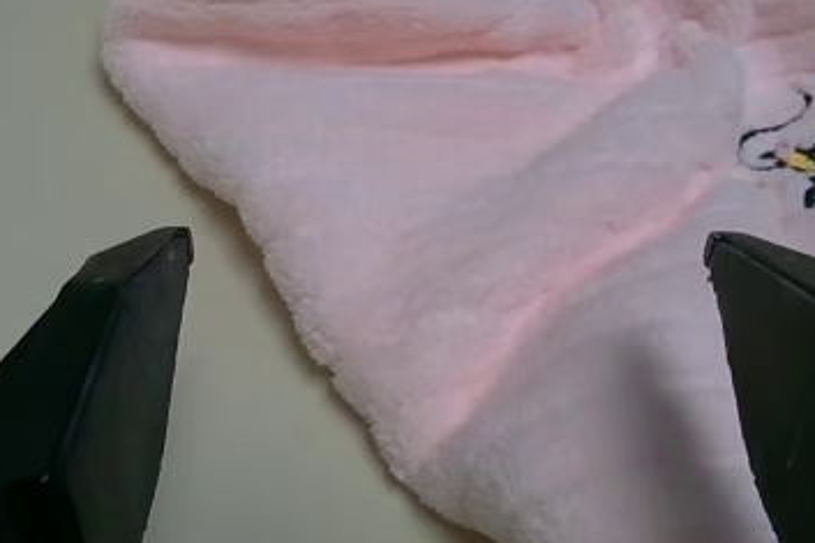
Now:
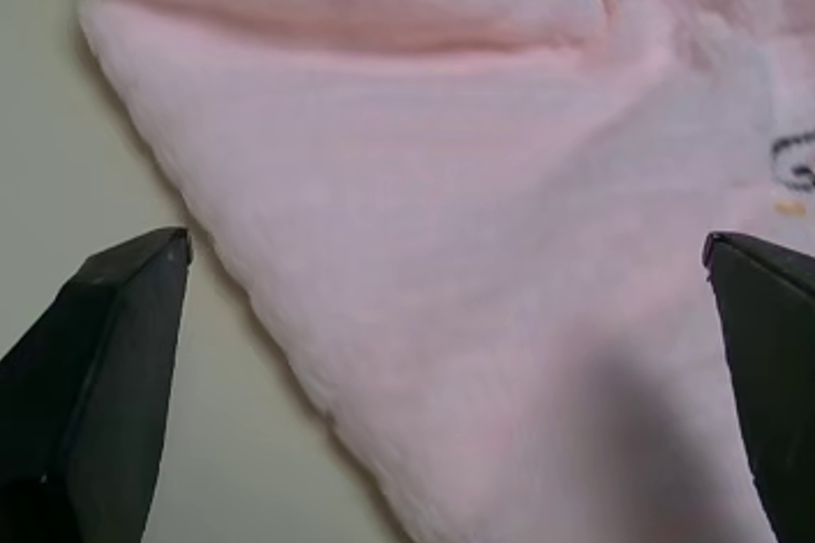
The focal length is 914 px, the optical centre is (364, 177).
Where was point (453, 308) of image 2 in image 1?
[442, 284]
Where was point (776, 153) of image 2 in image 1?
[745, 141]
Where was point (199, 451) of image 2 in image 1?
[220, 406]
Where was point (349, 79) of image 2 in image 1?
[357, 86]
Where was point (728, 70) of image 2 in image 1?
[707, 71]
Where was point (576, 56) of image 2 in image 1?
[564, 62]
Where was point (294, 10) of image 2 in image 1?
[307, 26]
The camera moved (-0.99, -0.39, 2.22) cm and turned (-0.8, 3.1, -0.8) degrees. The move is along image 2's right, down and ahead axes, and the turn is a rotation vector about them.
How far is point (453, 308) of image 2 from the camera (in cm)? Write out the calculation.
Match in image 1: (442, 284)
Lens distortion: small
Corrected for the turn = (442, 284) rotated by (0.8, -3.1, 0.8) degrees = (391, 271)
Shift in x = 391 − 453 = -62 px
Pixels from centre = 391 − 364 = 27 px
Depth = (focal length × move right − pixels from centre × move ahead) / shift = (914 × (-0.99) − 27 × 2.22) / (-62) = (-904.86 − 59.94) / (-62) = -964.8 / (-62) = 15.6 cm
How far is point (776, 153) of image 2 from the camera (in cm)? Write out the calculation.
Match in image 1: (745, 141)
Lens distortion: small
Corrected for the turn = (745, 141) rotated by (0.8, -3.1, 0.8) degrees = (689, 134)
Shift in x = 689 − 776 = -87 px
Pixels from centre = 689 − 364 = 325 px
Depth = (focal length × move right − pixels from centre × move ahead) / shift = (914 × (-0.99) − 325 × 2.22) / (-87) = (-904.86 − 721.5) / (-87) = -1626.36 / (-87) = 18.7 cm
